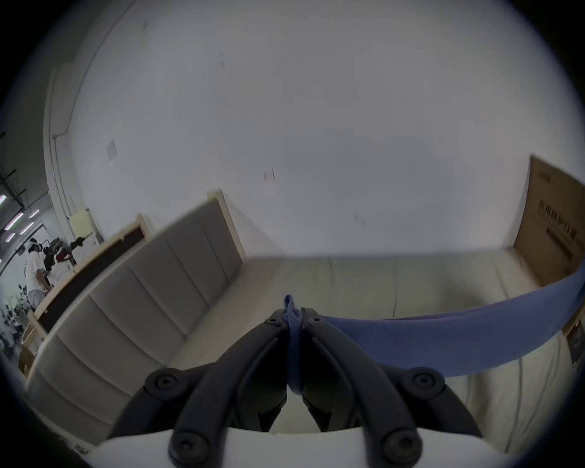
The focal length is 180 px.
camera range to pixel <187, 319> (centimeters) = 51.8
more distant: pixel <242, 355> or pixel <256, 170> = pixel <256, 170>
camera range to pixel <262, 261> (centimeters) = 84.0
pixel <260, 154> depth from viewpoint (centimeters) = 64.0
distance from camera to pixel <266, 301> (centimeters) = 60.3
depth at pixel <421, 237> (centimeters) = 61.0
